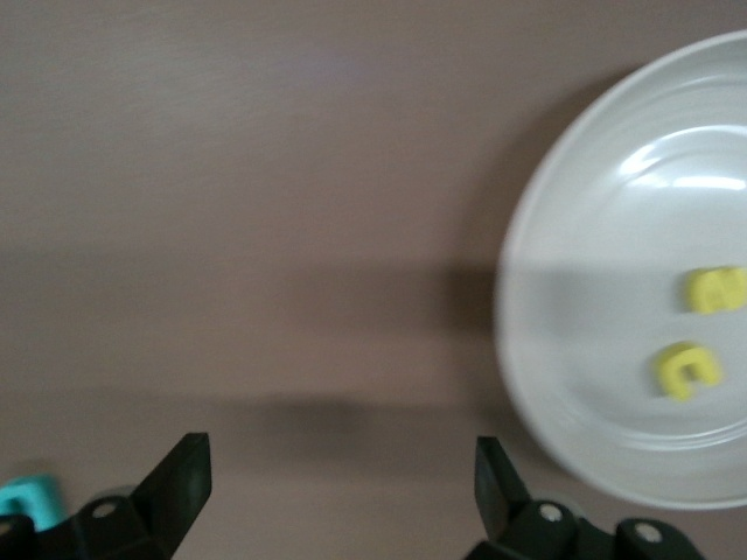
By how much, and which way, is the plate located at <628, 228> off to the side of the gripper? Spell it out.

right: twelve centimetres

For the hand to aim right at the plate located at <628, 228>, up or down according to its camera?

up

